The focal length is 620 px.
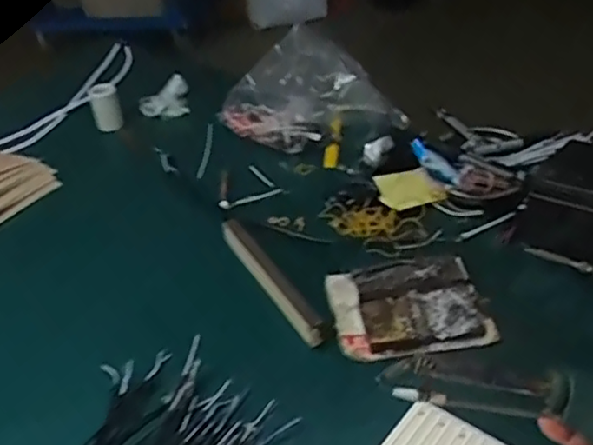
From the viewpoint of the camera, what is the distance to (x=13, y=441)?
25.93 inches

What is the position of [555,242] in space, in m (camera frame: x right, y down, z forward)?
(0.281, 0.021, 0.674)

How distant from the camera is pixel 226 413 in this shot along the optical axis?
530mm

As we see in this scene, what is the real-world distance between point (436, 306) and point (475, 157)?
0.647 ft

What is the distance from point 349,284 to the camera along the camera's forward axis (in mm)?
645

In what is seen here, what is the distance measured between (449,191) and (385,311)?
0.180 meters

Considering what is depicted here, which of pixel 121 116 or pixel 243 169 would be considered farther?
pixel 121 116

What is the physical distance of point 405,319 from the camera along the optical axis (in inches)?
23.68

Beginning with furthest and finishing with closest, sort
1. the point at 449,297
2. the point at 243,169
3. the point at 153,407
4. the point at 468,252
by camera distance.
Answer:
1. the point at 243,169
2. the point at 468,252
3. the point at 449,297
4. the point at 153,407

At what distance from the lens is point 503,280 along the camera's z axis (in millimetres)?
691

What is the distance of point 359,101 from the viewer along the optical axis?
2.886 feet

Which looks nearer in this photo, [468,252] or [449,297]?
[449,297]

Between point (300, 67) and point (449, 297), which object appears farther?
point (300, 67)

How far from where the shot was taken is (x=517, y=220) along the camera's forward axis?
0.691 meters

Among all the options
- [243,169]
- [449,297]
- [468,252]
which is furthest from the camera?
[243,169]

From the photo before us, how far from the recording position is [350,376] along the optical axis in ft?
1.865

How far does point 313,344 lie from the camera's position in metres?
0.593

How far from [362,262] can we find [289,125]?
0.279 meters

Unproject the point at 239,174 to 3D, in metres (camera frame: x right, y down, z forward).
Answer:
(-0.075, -0.063, 0.810)

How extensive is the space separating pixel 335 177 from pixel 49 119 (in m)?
0.472

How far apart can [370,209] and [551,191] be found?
20.4 centimetres

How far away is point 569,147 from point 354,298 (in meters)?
0.315

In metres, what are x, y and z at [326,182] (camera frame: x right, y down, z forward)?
(0.039, -0.053, 0.810)
